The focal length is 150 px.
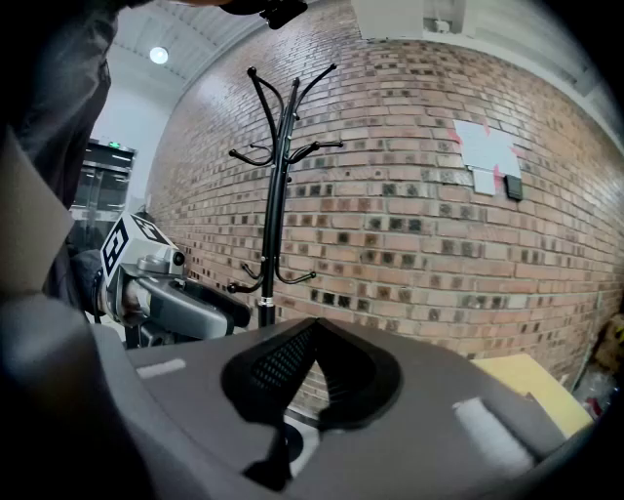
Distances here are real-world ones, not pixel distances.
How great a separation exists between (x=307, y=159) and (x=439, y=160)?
51.2 cm

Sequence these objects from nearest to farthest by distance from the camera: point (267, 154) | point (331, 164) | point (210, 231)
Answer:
point (331, 164) < point (267, 154) < point (210, 231)

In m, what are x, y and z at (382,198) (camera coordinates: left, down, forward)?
(-0.232, -0.166, 0.473)

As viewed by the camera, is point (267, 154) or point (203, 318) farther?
point (267, 154)

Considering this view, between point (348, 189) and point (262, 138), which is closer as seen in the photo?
point (348, 189)

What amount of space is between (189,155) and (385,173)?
4.784 ft

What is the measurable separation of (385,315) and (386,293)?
0.279ft

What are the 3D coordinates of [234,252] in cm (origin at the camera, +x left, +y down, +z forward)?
(40.8, 2.9, 68.7)

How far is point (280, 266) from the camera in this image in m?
0.600

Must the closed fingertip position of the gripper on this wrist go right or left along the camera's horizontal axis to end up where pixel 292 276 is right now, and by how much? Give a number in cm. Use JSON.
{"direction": "left", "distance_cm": 8.8}

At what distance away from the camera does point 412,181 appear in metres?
0.436

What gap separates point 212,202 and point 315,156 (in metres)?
0.656

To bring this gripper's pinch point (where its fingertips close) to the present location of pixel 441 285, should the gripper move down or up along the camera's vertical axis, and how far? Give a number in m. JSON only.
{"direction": "down", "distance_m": 0.081}

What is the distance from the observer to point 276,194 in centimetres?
34.8

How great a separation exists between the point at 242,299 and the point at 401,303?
706 millimetres

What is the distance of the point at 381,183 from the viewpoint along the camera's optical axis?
47.2cm

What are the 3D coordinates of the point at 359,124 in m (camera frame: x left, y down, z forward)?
(-0.178, -0.498, 0.488)

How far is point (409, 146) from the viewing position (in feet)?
1.418

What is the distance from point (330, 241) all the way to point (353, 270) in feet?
0.432

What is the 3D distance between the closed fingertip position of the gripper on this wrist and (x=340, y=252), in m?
0.427

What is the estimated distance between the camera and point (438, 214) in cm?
41.1

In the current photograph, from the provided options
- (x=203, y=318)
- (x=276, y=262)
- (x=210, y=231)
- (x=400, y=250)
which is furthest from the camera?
(x=210, y=231)

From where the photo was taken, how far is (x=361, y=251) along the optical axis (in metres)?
0.499

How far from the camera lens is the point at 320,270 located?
21.49 inches

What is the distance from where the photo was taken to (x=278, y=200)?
35.1 cm

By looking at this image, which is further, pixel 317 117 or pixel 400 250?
pixel 317 117

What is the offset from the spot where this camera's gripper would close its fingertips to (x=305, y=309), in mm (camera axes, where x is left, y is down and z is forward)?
(33, 198, 460)
